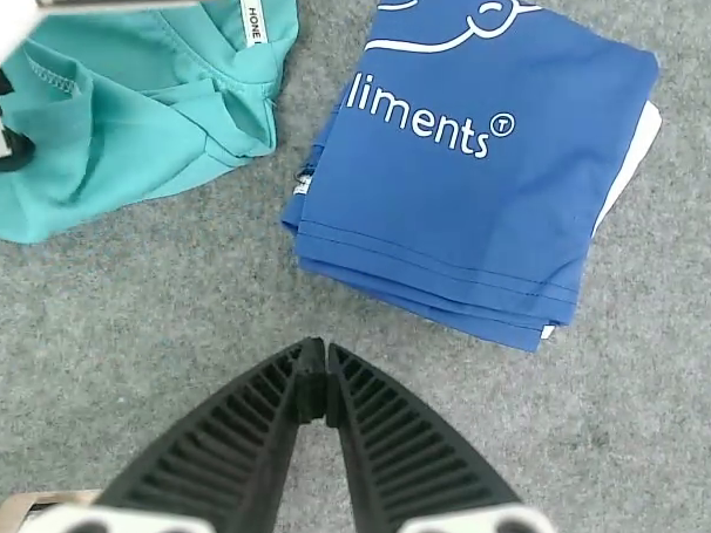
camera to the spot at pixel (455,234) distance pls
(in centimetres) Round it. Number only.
26
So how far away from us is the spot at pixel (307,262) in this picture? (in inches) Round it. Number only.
10
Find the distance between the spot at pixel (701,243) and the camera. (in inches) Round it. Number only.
14
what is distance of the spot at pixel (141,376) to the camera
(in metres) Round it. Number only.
0.26
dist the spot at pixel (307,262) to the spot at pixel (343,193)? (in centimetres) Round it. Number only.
4
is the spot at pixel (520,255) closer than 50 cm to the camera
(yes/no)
yes
